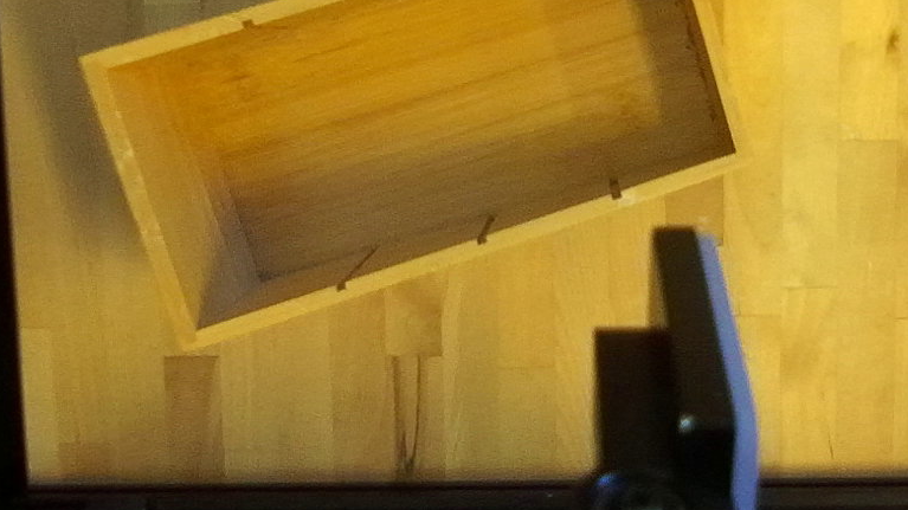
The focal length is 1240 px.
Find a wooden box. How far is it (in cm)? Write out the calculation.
Pixel: (412, 91)
Edges: (132, 209), (697, 15)
Span in the image = sqrt((697 - 132)^2 + (209 - 15)^2) = 597 px
Physical span ≈ 26.7 cm
Depth = focal length * physical span / span in the image = 1240 * 26.7 / 597 = 55.5 cm
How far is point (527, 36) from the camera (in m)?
0.59
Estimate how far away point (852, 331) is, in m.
0.62
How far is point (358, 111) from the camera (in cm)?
60.2
